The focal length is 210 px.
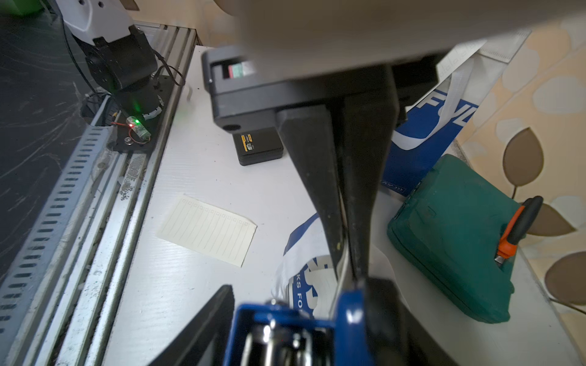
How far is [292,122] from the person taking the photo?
0.08 m

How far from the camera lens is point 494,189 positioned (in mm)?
412

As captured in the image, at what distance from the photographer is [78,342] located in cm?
24.7

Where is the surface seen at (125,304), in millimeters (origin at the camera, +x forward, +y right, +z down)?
(272, -229, 156)

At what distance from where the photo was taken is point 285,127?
8.1cm

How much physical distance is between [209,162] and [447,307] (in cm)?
48.4

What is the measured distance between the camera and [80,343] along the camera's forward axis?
0.25m

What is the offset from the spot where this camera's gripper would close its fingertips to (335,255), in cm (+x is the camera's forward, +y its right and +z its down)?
(0.9, 1.8, -1.5)

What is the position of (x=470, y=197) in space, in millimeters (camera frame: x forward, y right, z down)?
(392, 330, 33)

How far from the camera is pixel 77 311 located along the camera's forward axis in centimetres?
26.0

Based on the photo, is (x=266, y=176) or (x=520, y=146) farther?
(x=520, y=146)

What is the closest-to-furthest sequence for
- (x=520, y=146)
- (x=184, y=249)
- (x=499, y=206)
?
(x=184, y=249)
(x=499, y=206)
(x=520, y=146)

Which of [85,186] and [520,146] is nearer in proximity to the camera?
[85,186]

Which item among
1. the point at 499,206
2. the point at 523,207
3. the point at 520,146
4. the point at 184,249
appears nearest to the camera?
the point at 184,249

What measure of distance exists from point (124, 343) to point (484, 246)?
0.54 metres

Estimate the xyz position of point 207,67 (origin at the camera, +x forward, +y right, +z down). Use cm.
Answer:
(8.3, -3.7, -4.2)

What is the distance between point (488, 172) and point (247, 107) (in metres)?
0.64

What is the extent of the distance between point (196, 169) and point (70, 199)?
0.601ft

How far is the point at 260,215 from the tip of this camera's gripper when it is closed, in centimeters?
27.6

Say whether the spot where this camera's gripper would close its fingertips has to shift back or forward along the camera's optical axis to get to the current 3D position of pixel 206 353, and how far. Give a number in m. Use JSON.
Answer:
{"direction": "back", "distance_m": 0.034}

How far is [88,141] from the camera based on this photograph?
1.207 ft

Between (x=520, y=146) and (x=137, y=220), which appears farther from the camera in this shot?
(x=520, y=146)

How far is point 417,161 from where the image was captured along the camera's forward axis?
0.35 meters

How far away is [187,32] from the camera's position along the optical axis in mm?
586

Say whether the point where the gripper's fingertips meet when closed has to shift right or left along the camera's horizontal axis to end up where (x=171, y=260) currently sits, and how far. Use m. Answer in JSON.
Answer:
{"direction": "left", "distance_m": 0.191}

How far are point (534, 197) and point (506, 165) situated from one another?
0.16 m

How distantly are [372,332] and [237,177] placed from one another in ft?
1.19
